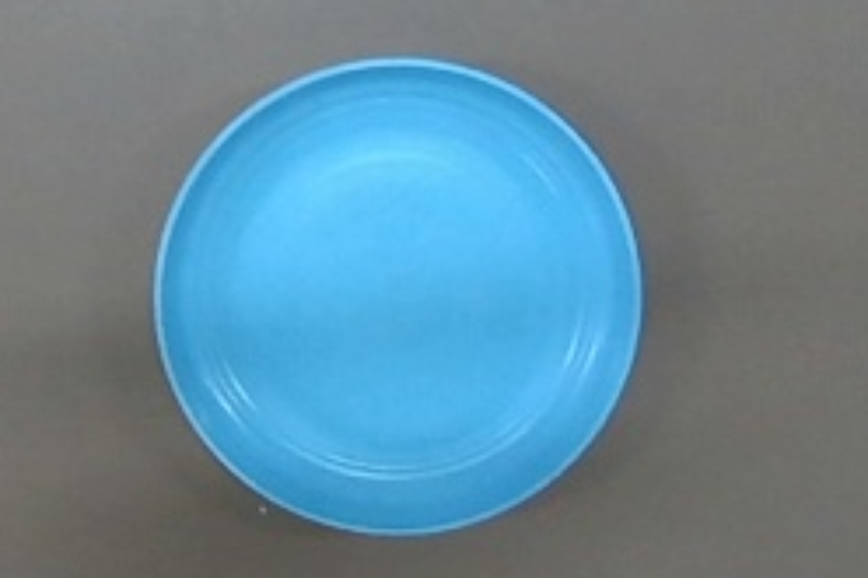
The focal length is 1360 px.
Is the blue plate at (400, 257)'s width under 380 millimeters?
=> yep
